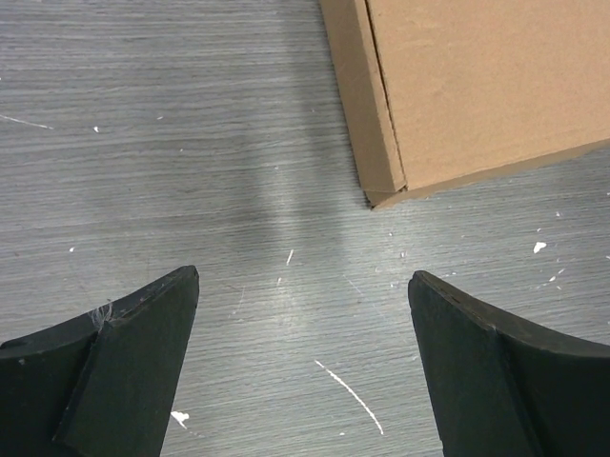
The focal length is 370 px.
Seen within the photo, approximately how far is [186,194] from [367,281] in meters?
0.131

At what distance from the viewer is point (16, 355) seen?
2.36 inches

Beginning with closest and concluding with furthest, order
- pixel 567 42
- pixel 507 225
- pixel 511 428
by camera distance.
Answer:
pixel 511 428, pixel 567 42, pixel 507 225

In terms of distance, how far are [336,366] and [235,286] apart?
90 millimetres

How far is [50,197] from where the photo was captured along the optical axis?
0.215 meters

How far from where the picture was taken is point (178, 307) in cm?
12.7

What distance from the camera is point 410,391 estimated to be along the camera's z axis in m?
0.270

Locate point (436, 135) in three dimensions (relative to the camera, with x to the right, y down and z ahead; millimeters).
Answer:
(65, -47, 184)

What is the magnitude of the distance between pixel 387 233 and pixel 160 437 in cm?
18.1

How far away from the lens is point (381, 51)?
175 millimetres

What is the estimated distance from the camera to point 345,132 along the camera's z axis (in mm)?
239

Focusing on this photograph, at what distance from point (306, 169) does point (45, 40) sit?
16.3cm

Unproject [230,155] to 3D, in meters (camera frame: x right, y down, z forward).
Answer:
(-0.046, -0.046, 0.229)

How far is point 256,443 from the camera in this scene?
25.6 centimetres

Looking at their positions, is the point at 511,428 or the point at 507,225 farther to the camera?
the point at 507,225

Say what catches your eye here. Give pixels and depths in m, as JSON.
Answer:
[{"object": "tabletop", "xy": [348, 395], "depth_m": 0.262}]

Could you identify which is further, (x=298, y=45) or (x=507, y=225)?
(x=507, y=225)

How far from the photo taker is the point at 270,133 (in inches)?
9.11
